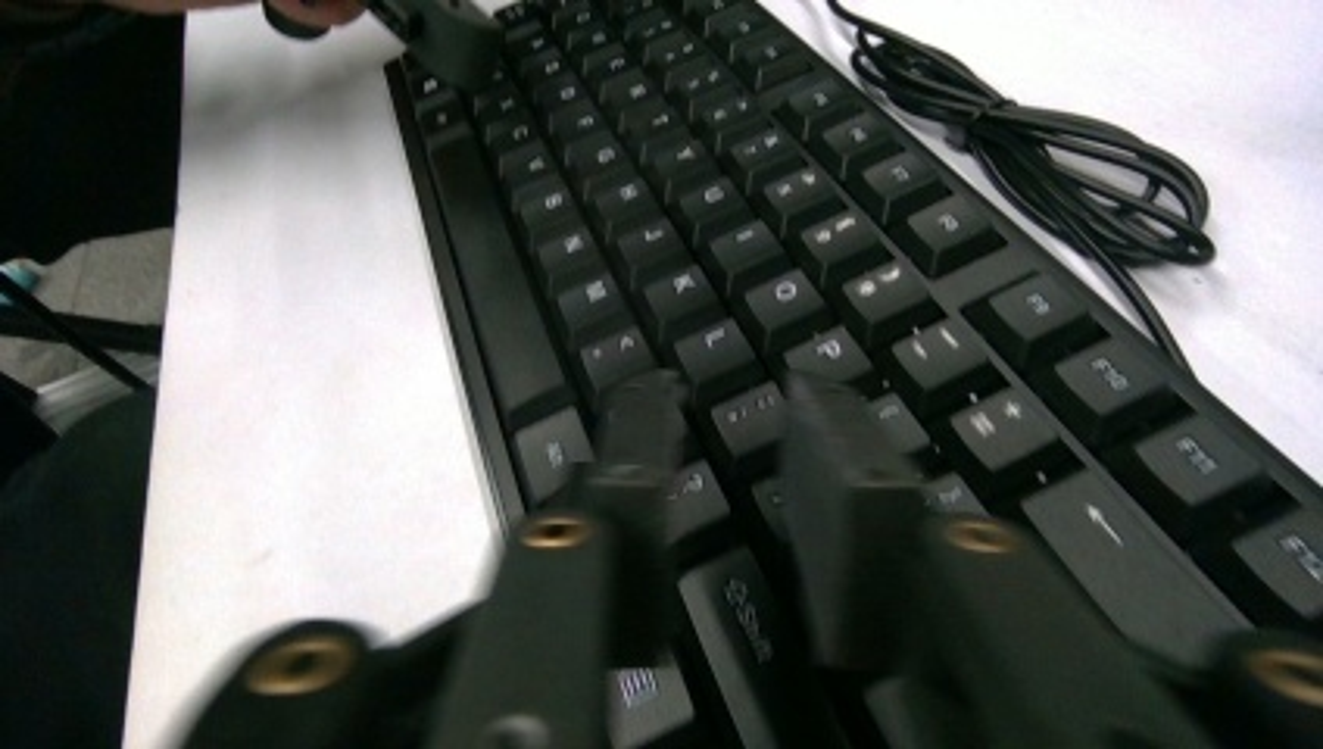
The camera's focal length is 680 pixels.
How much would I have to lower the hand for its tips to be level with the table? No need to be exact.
around 0.04 meters
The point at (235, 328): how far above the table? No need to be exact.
around 0.00 meters
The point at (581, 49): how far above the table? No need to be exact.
around 0.02 meters
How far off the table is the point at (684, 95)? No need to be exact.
around 0.02 meters
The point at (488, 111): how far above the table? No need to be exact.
around 0.02 meters
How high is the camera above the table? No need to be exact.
around 0.14 meters
